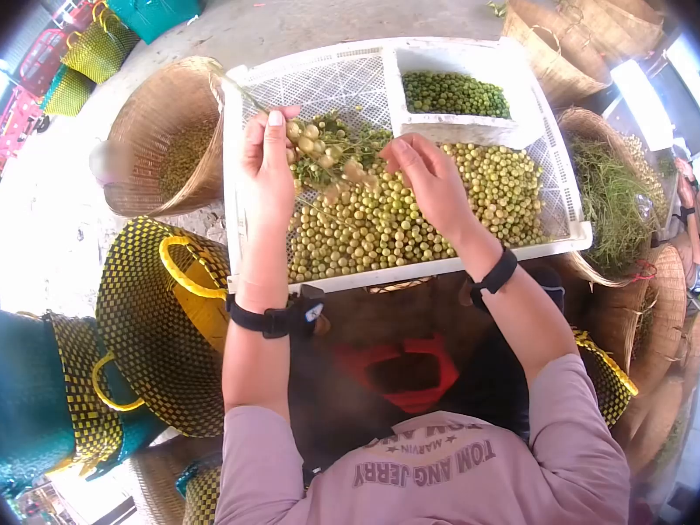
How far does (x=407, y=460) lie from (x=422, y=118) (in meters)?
0.519

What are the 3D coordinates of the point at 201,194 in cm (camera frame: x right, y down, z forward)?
(-45.4, -21.1, 71.5)

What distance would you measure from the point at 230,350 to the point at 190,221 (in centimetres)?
104.0

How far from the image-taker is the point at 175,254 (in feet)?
3.067

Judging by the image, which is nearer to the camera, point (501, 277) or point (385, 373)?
point (501, 277)

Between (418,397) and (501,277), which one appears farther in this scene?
(418,397)

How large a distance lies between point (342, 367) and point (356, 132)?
672mm

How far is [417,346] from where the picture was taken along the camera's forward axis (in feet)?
2.682

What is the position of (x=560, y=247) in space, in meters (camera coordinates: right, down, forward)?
(0.469, -0.038, 0.462)

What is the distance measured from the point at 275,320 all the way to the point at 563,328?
343mm

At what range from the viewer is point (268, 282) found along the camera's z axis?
0.268m

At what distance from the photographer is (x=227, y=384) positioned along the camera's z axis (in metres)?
0.282

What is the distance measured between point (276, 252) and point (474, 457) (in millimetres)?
294

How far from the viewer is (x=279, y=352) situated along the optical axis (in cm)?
30.6

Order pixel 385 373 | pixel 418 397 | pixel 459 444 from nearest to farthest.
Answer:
pixel 459 444 < pixel 418 397 < pixel 385 373

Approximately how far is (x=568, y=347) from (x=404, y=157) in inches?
11.86

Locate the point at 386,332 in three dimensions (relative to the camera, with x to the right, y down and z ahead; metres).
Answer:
(0.123, 0.236, 0.884)

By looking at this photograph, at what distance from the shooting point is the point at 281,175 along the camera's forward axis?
233 millimetres

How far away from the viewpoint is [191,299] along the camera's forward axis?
100.9 centimetres

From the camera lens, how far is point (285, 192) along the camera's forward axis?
9.53 inches

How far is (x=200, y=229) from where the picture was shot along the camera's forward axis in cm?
109.1

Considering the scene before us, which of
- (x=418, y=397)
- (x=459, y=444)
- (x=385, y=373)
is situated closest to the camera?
(x=459, y=444)

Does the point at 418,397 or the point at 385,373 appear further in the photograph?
the point at 385,373
